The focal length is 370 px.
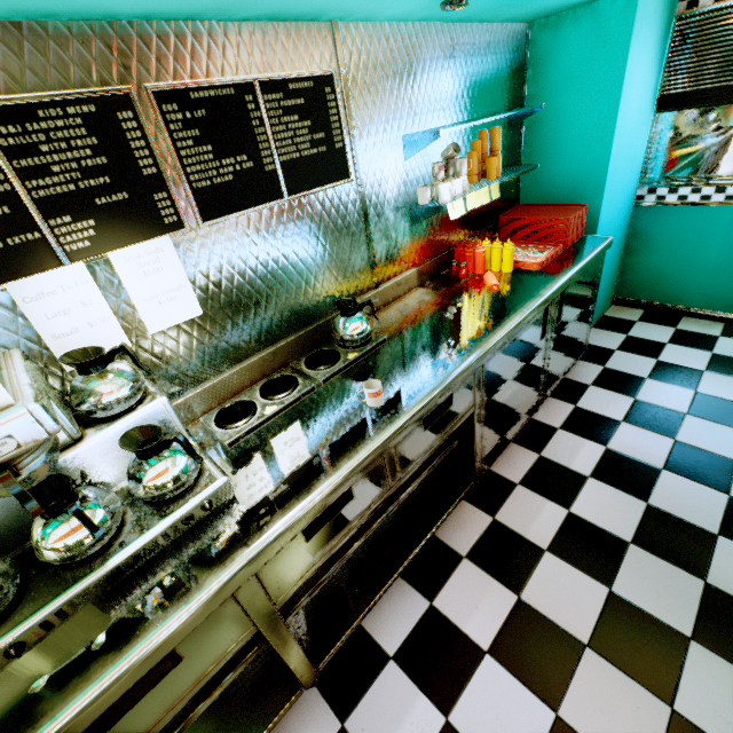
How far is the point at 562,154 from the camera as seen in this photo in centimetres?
306

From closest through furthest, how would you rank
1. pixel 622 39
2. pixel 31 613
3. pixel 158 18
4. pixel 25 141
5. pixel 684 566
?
pixel 31 613
pixel 25 141
pixel 158 18
pixel 684 566
pixel 622 39

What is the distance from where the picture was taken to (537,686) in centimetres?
167

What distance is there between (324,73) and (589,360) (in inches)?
127

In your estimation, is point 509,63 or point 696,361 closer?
point 509,63

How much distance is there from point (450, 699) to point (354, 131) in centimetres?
286

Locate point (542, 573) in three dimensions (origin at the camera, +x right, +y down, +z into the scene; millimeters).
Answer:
(986, 1159, 2055)

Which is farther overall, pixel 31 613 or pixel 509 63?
pixel 509 63

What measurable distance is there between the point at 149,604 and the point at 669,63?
4.92 m

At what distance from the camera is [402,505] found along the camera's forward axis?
2.40 metres

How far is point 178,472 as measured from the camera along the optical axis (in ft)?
4.05

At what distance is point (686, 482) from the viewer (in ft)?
7.72

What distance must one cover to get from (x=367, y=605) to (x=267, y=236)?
1984 millimetres

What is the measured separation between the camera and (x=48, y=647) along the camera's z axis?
3.44 feet

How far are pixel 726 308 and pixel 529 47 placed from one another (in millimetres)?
3062

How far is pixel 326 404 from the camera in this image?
5.78 ft

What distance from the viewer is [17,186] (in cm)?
118

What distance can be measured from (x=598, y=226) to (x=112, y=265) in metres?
3.53

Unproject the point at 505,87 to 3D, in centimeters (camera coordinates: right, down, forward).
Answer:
(108, -215, 283)

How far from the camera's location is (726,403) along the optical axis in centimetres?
283

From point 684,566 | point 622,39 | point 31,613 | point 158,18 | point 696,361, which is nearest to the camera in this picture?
point 31,613

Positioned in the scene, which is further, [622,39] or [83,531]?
[622,39]

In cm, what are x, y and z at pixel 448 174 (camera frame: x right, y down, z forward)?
(56, -131, 251)
